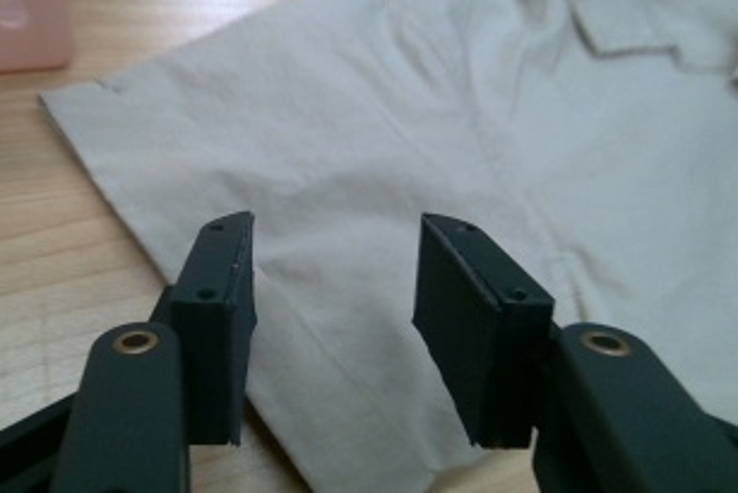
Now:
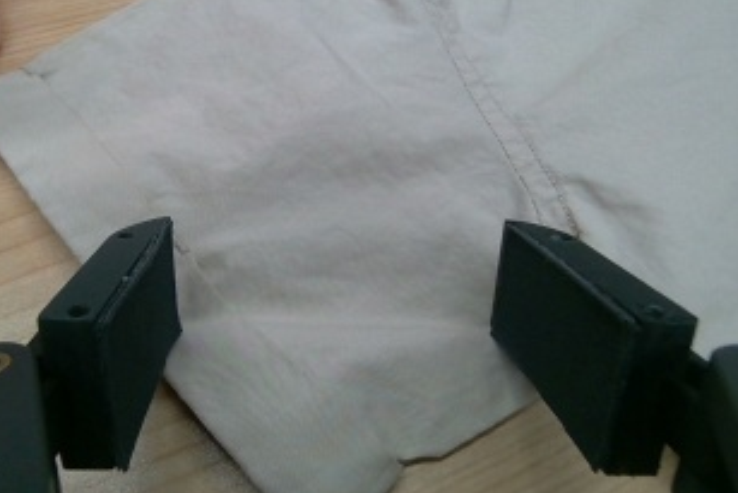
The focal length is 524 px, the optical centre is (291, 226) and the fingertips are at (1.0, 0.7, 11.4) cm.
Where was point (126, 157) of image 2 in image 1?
[194, 172]
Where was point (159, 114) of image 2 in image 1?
[224, 139]
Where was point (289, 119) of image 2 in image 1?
[342, 158]
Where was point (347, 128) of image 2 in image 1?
[392, 171]
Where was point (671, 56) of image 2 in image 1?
[645, 164]
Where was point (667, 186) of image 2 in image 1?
[637, 272]
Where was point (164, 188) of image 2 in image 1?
[229, 204]
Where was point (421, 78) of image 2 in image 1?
[452, 144]
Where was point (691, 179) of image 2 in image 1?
[654, 270]
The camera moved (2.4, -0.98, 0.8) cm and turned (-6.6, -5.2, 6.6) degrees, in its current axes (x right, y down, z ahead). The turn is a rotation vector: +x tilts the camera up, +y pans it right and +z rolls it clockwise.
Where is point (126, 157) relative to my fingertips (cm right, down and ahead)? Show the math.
Same point in image 1: (194, 172)
Lens distortion: small
With the camera's turn undone = (194, 172) rotated by (6.6, 5.2, -6.6) degrees = (232, 120)
Parallax in x = 232 − 126 = 106 px
Pixels from centre = 232 − 291 = -59 px
Depth = (focal length × move right − pixels from centre × move ahead) ÷ parallax = (524 × 2.4 − (-59) × 0.8) ÷ 106 = (1257.6 − (-47.2)) ÷ 106 = 1304.8 ÷ 106 = 12.3 cm
Right of the camera = (x − centre x) × depth ÷ focal length = (126 − 291) × 12.3 ÷ 524 = -3.9 cm
Down from the camera = (y − centre y) × depth ÷ focal length = (157 − 226) × 12.3 ÷ 524 = -1.6 cm
Offset = (right, down, depth) − fingertips = (-3.9, -1.6, 12.3) − (1.0, 0.7, 11.4) = (-4.9, -2.3, 0.9) cm
Would closing now pinch that exact spot? no
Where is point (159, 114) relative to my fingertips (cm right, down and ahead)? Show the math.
Same point in image 1: (224, 139)
Lens distortion: small
With the camera's turn undone = (224, 139) rotated by (6.6, 5.2, -6.6) degrees = (258, 82)
Parallax in x = 258 − 159 = 99 px
Pixels from centre = 258 − 291 = -33 px
Depth = (focal length × move right − pixels from centre × move ahead) ÷ parallax = (524 × 2.4 − (-33) × 0.8) ÷ 99 = (1257.6 − (-26.4)) ÷ 99 = 1284 ÷ 99 = 13.0 cm
Right of the camera = (x − centre x) × depth ÷ focal length = (159 − 291) × 13.0 ÷ 524 = -3.3 cm
Down from the camera = (y − centre y) × depth ÷ focal length = (114 − 226) × 13.0 ÷ 524 = -2.8 cm
Offset = (right, down, depth) − fingertips = (-3.3, -2.8, 13.0) − (1.0, 0.7, 11.4) = (-4.3, -3.5, 1.6) cm
Would closing now pinch that exact spot? no
